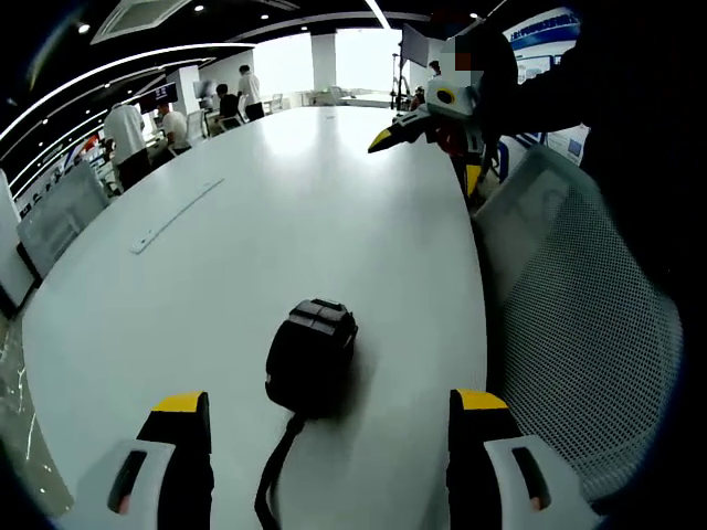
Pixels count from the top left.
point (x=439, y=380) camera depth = 191 mm
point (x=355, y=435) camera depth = 164 mm
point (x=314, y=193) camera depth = 415 mm
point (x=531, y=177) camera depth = 227 mm
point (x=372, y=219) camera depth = 354 mm
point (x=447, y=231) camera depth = 331 mm
